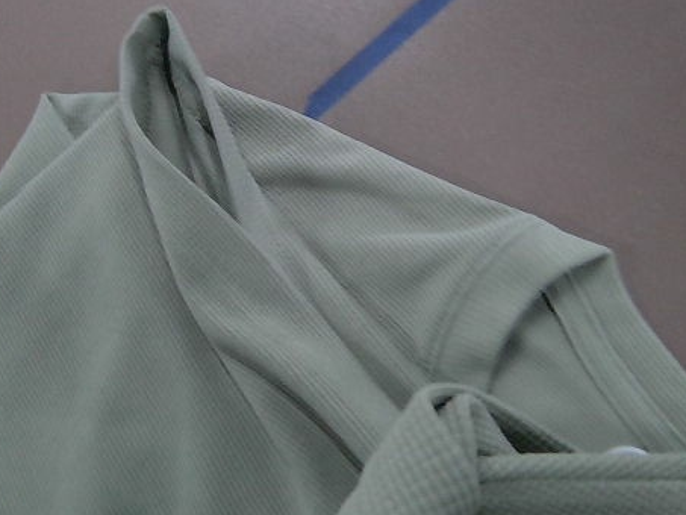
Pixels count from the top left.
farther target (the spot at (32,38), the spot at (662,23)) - The spot at (32,38).
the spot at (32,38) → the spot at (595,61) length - 24.1 centimetres.
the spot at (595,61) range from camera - 26.2 centimetres.
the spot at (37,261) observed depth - 28.3 centimetres.
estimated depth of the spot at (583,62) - 26.3 centimetres.
